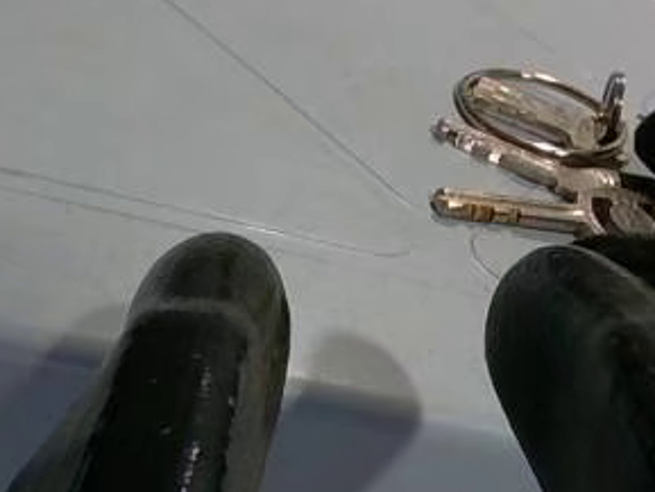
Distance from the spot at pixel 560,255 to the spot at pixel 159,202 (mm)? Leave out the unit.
80

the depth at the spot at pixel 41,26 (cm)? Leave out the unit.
19.2

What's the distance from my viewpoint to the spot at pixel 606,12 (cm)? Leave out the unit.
32.3

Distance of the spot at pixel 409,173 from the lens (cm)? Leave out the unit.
19.1

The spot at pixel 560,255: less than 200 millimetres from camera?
yep

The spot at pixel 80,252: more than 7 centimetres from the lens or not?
yep

